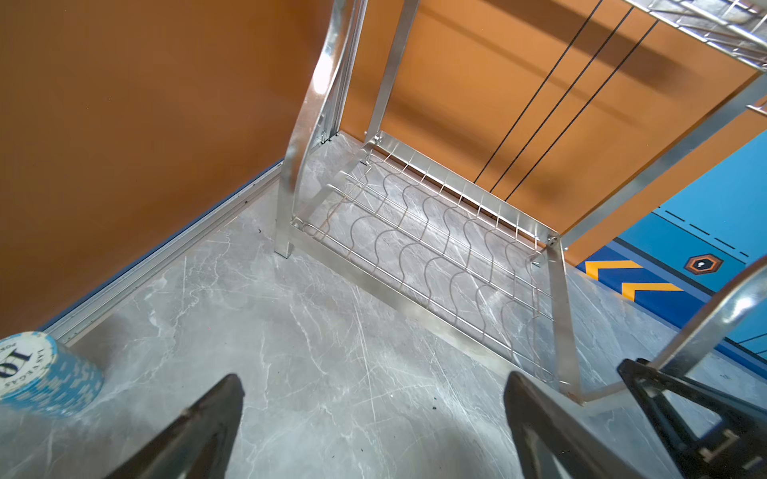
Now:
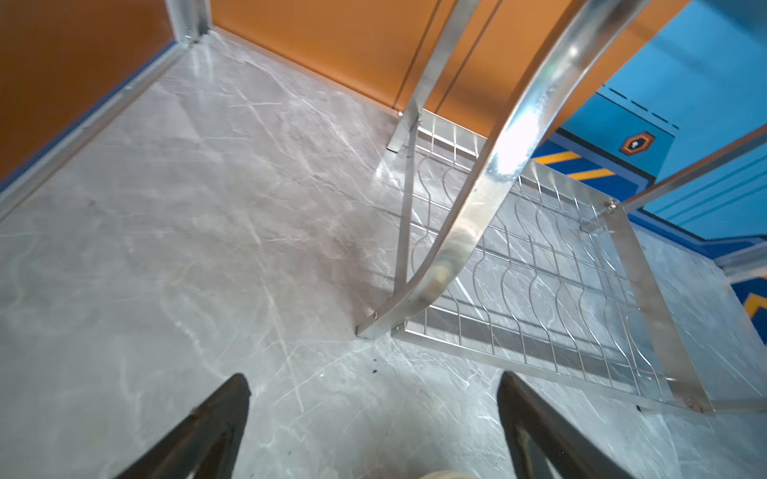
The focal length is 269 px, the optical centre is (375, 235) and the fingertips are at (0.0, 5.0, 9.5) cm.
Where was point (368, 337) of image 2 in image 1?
[431, 377]
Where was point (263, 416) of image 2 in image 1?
[346, 412]
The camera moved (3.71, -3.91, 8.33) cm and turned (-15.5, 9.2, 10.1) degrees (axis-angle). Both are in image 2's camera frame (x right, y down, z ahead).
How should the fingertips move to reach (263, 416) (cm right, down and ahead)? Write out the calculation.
Same point in image 1: (346, 412)
Lens distortion: small
With the camera's turn undone = (346, 412) rotated by (15.5, -9.2, -10.1) degrees = (330, 330)
Shift in y = 330 - 416 = -86 px
Pixels from centre = 330 - 235 = 95 px
Depth = (focal length × move down - pixels from centre × move ahead) / shift = (269 × (-3.91) - 95 × 8.33) / (-86) = (-1051.79 - 791.35) / (-86) = -1843.14 / (-86) = 21.4 cm
Right of the camera ≈ -8.9 cm
Down from the camera ≈ 13.5 cm
Offset = (right, down, depth) - fingertips = (-8.9, 13.5, 21.4) - (0.0, 5.0, 9.5) = (-8.9, 8.5, 11.9) cm
Would closing now pinch that exact spot? no
